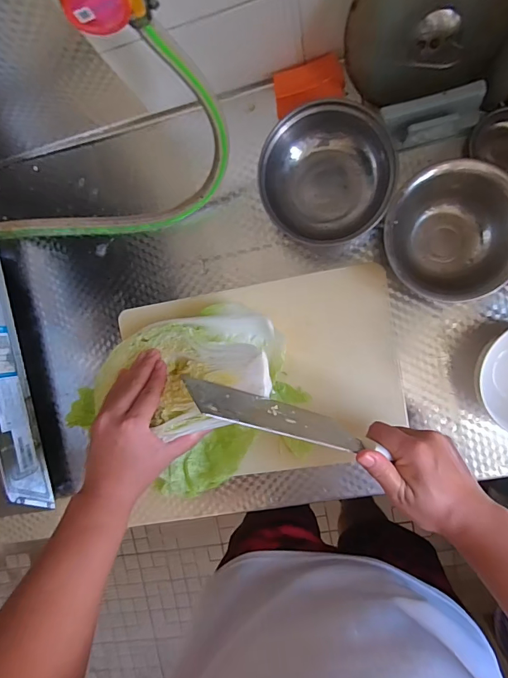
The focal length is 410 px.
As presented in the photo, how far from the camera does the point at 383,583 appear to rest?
44.1cm

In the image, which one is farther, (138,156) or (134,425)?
(138,156)

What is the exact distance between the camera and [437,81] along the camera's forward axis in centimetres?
48.1

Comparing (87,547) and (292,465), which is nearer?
(87,547)

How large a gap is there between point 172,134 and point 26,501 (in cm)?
49.0

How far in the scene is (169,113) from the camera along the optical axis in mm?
539

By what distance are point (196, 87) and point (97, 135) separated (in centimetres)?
21.7

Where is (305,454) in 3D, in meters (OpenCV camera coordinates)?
(0.066, 0.147, 0.511)

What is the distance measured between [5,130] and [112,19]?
48.1 centimetres

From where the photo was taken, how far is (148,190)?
550 millimetres

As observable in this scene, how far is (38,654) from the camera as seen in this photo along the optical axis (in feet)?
0.99

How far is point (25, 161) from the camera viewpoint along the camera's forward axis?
0.57 m

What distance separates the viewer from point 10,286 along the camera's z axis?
0.57 metres

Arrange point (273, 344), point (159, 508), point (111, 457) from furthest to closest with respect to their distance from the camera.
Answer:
1. point (159, 508)
2. point (273, 344)
3. point (111, 457)

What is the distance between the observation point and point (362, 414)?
1.657 ft

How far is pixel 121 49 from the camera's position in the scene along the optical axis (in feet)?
1.41

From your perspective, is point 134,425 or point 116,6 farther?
point 134,425

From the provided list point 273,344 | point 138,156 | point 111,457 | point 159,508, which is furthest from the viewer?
point 159,508

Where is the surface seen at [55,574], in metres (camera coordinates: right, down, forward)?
(-0.170, 0.202, 0.347)

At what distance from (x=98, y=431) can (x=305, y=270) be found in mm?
301

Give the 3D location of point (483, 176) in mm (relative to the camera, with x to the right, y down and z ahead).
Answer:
(235, -165, 424)

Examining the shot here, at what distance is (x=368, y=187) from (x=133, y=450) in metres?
0.38

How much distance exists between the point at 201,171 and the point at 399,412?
38.8 centimetres
